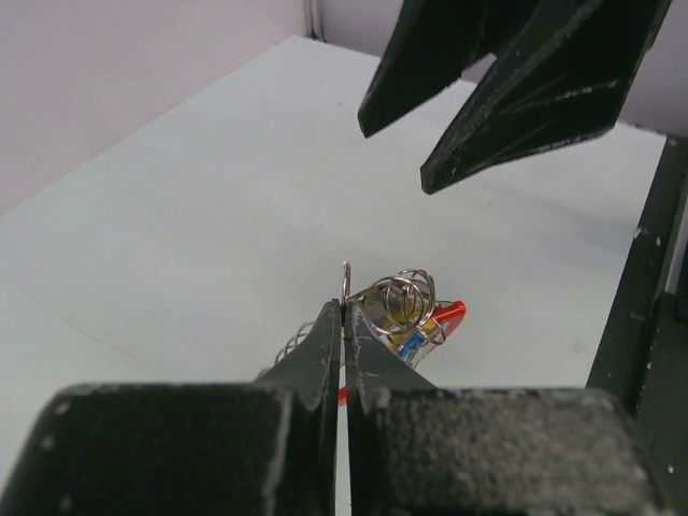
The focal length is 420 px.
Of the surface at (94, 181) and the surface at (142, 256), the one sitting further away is the surface at (94, 181).
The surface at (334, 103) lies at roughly 697 mm from the camera.
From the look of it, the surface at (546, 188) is 549 mm from the camera.
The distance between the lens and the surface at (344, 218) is 524 mm.
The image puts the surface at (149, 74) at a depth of 643 mm.
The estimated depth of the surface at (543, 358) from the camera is 399 mm.
